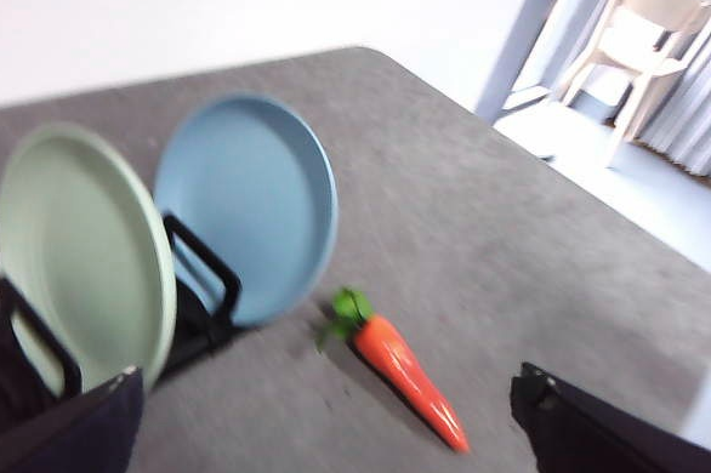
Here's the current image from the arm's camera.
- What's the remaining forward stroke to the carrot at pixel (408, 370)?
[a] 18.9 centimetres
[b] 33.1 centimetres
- b
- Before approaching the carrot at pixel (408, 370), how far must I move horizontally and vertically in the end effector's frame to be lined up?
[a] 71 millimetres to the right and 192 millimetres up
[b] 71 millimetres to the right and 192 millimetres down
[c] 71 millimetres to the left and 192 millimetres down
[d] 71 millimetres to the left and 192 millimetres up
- b
